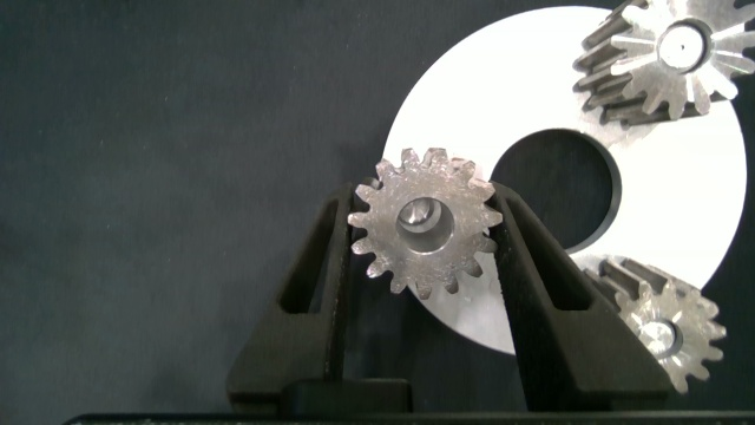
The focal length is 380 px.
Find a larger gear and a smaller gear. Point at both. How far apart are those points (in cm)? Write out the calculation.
Larger gear: at (428, 218), depth ≈ 11.6 cm
Smaller gear: at (667, 312), depth ≈ 12.4 cm
Gap across the image ≈ 8.5 cm
Depth gap = 12.4 - 11.6 = 0.8 cm
Straight-line distance = √(gap across the image² + depth gap²) = √(8.5² + 0.8²) = 8.5 cm
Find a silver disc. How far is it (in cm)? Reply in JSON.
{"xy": [493, 95], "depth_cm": 14.5}
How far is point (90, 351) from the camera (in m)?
0.195
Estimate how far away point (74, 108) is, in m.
0.176
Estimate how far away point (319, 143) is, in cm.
16.5
